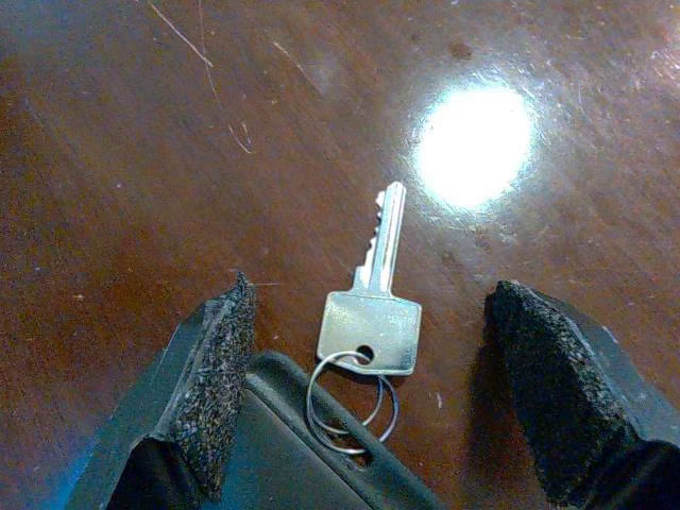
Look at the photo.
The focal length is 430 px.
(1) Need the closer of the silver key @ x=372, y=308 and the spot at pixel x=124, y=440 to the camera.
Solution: I'd say the spot at pixel x=124, y=440.
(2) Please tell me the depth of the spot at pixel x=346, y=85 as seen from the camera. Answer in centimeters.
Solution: I'd say 13.0 cm.
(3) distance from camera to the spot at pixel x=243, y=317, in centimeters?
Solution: Approximately 9.1 cm.
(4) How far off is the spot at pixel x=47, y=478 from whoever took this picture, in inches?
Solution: Approximately 4.0 in.
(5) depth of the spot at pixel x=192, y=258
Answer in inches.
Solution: I'd say 4.6 in.
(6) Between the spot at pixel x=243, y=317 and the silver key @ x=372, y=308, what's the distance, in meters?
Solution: Just about 0.034 m.
